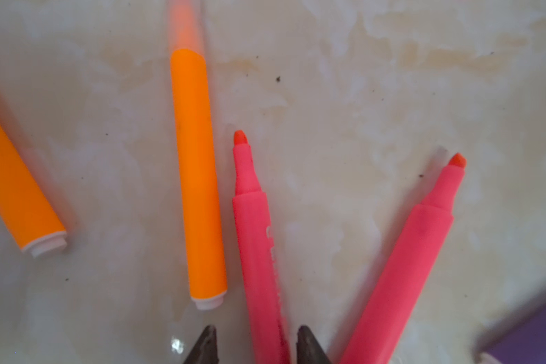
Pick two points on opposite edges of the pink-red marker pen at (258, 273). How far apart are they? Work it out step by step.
Real size ≈ 1.4 cm
Edges: (243, 276), (275, 271)
Size in pixels = √((275 - 243)² + (276 - 271)²) = 32 px
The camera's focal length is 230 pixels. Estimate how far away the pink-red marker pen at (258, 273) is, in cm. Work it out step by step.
Depth = focal length · real size / size in pixels = 230 · 1.4 / 32 = 10.1 cm
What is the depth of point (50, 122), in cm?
10.6
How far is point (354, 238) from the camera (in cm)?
10.6
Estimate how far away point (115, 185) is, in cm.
10.5
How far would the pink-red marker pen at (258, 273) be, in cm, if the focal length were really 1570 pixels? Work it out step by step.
Depth = focal length · real size / size in pixels = 1570 · 1.4 / 32 = 68.7 cm
